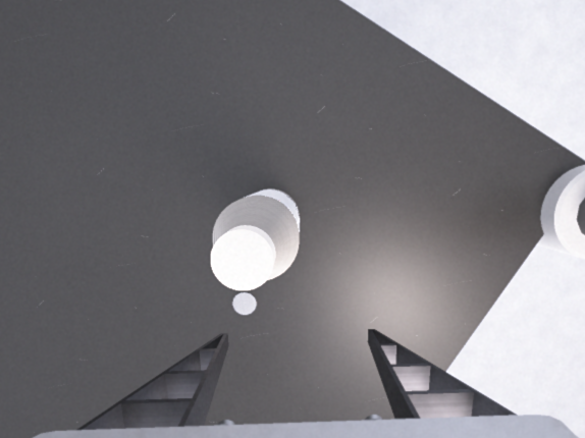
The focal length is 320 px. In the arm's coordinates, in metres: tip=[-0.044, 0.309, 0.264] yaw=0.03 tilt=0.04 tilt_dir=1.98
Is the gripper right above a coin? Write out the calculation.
Coin: at (245, 303)
Where the gripper would land: (299, 247)
Gap right in the image ≈ -0.056 m
Gap up in the image ≈ -0.055 m
Image right, in the arm's axes = (cos(yaw), sin(yaw)) = (cos(0.03), sin(0.03)) = (1.000, 0.030)
Image up, in the arm's axes = (-sin(yaw), cos(yaw)) = (-0.030, 1.000)
Move = gap right × image right + gap up × image up = -0.056 × (1.000, 0.030) + (-0.055) × (-0.030, 1.000) = (-0.054, -0.057) m
New position = tip + move = (-0.044, 0.309) + (-0.054, -0.057) = (-0.098, 0.252) m
Length of the move = √((-0.054)² + (-0.057)²) = 0.079 m
Lined up (within 0.02 m)? 0.079 ≥ 0.02, so no
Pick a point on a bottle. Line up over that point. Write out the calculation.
Bottle: at (251, 245)
Where the gripper would land: (299, 247)
Gap right in the image ≈ -0.022 m
Gap up in the image ≈ 0.038 m
Image right, in the arm's axes = (cos(yaw), sin(yaw)) = (cos(0.03), sin(0.03)) = (1.000, 0.030)
Image up, in the arm's axes = (-sin(yaw), cos(yaw)) = (-0.030, 1.000)
Move = gap right × image right + gap up × image up = -0.022 × (1.000, 0.030) + 0.038 × (-0.030, 1.000) = (-0.023, 0.037) m
New position = tip + move = (-0.044, 0.309) + (-0.023, 0.037) = (-0.067, 0.346) m
Length of the move = √((-0.023)² + 0.037²) = 0.044 m
Lined up before the move (within 0.02 m)? 0.044 ≥ 0.02, so no
